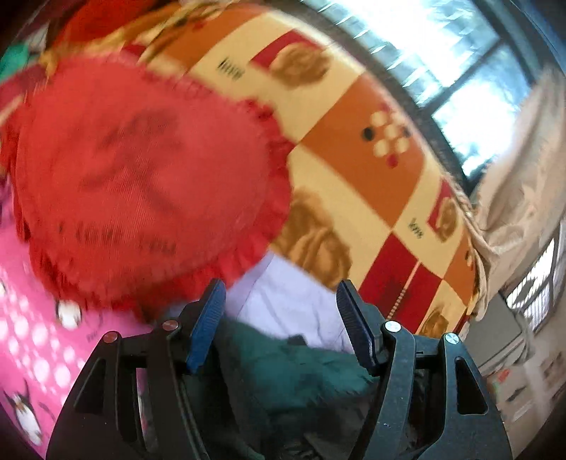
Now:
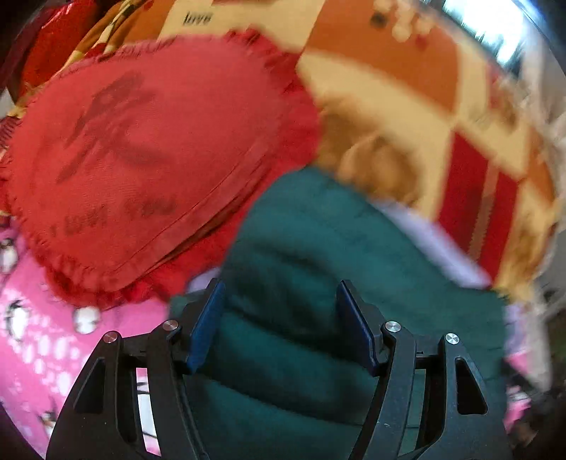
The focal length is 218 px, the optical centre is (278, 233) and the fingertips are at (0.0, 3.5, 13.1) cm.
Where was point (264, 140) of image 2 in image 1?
[248, 216]
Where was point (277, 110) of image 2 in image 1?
[263, 191]
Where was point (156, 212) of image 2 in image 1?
[160, 251]
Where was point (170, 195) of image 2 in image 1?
[173, 240]
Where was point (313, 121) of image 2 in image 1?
[285, 207]
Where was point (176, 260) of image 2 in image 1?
[161, 289]
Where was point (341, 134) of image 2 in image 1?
[300, 224]
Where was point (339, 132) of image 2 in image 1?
[299, 222]
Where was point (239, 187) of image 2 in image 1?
[221, 249]
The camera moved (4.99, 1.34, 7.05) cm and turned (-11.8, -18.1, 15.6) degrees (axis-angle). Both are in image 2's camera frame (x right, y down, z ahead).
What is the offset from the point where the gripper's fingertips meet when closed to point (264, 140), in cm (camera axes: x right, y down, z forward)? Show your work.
Match in image 1: (248, 216)
Lens distortion: small
Corrected for the turn = (248, 216) rotated by (11.8, 18.1, -15.6) degrees = (307, 169)
Disparity in x = 307 - 264 = 43 px
Pixels from centre = 307 - 278 = 29 px
Depth = (focal length × move right - pixels from centre × move ahead) / disparity = (218 × 4.99 - 29 × 7.05) / 43 = (1087.82 - 204.45) / 43 = 883.37 / 43 = 20.5 cm
Right of the camera ≈ -1.4 cm
Down from the camera ≈ -9.4 cm
Offset = (right, down, depth) - fingertips = (-1.4, -9.4, 20.5) - (0.0, 3.5, 13.1) = (-1.4, -12.9, 7.4) cm
Is that point where the fingertips would close? no
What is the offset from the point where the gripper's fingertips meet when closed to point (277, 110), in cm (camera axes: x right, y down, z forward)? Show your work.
Match in image 1: (263, 191)
Lens distortion: noticeable, but triangulation still works here
Corrected for the turn = (263, 191) rotated by (11.8, 18.1, -15.6) degrees = (315, 137)
Disparity in x = 315 - 277 = 38 px
Pixels from centre = 315 - 278 = 37 px
Depth = (focal length × move right - pixels from centre × move ahead) / disparity = (218 × 4.99 - 37 × 7.05) / 38 = (1087.82 - 260.85) / 38 = 826.97 / 38 = 21.8 cm
Right of the camera ≈ -0.1 cm
Down from the camera ≈ -13.8 cm
Offset = (right, down, depth) - fingertips = (-0.1, -13.8, 21.8) - (0.0, 3.5, 13.1) = (-0.1, -17.3, 8.7) cm
Is that point where the fingertips would close? no
